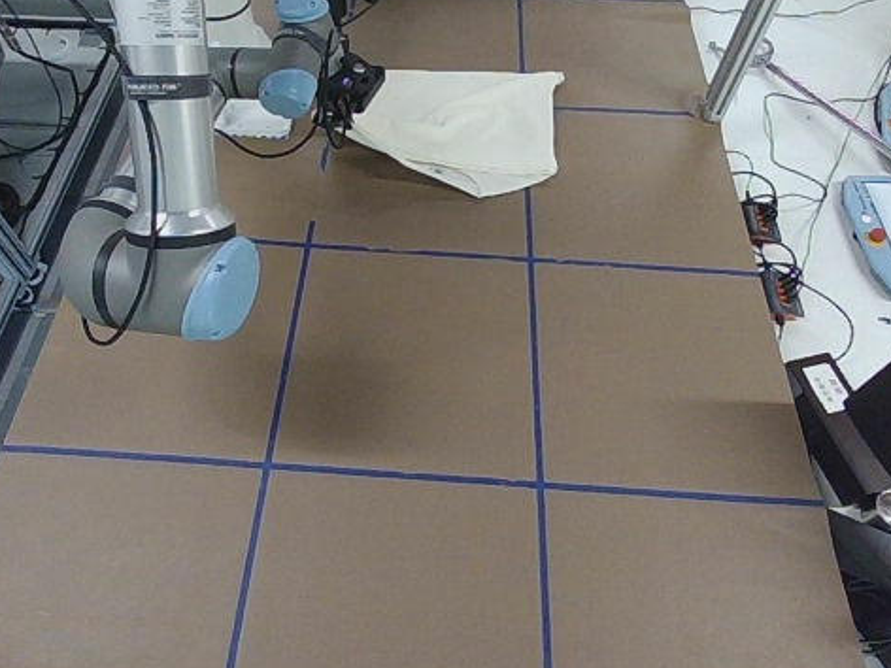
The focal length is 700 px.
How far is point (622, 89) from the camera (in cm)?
150.5
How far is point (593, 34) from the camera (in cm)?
161.3
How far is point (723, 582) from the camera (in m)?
0.932
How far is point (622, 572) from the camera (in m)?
0.938
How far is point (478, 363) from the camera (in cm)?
112.0
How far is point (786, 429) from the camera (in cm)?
105.7
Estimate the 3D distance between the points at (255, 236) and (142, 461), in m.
0.433
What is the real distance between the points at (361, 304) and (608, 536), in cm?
52.0
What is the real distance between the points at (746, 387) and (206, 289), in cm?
84.8
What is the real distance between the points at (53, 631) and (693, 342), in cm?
101.9
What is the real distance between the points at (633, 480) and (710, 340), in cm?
28.9
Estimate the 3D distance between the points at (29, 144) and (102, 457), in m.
1.772
